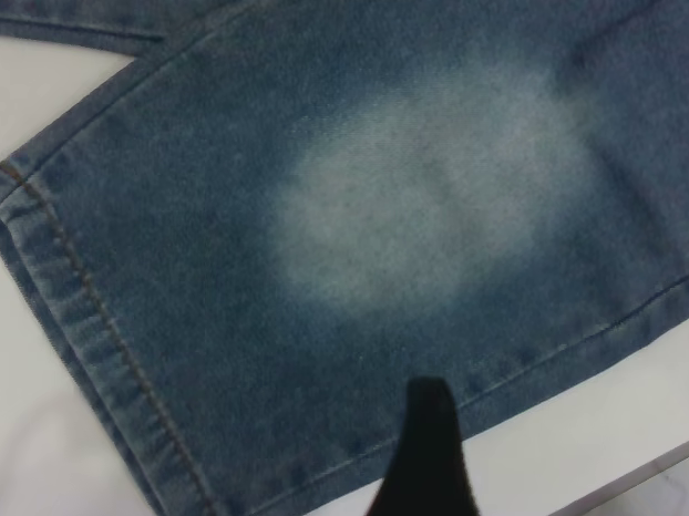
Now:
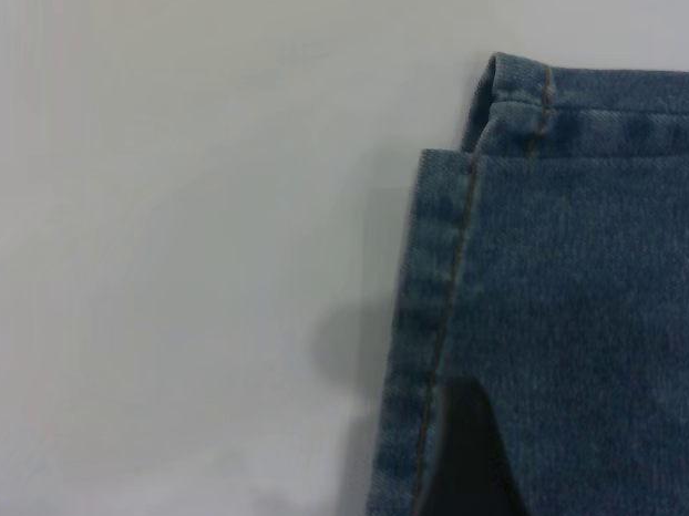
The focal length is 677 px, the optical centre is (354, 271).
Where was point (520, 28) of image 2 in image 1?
out of view
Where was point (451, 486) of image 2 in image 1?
on the gripper
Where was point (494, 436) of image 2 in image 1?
on the gripper
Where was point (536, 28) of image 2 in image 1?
out of view
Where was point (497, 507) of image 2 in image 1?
on the gripper
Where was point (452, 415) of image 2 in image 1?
on the gripper
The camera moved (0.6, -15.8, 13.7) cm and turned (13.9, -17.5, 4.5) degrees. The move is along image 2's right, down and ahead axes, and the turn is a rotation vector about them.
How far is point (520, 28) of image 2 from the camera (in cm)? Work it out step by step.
Same point in image 1: out of view, so can't triangulate
Depth by eye ≈ 23.3 cm
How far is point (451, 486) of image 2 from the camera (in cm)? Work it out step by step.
Same point in image 1: it moves with the camera, so can't triangulate
Depth by eye ≈ 9.0 cm
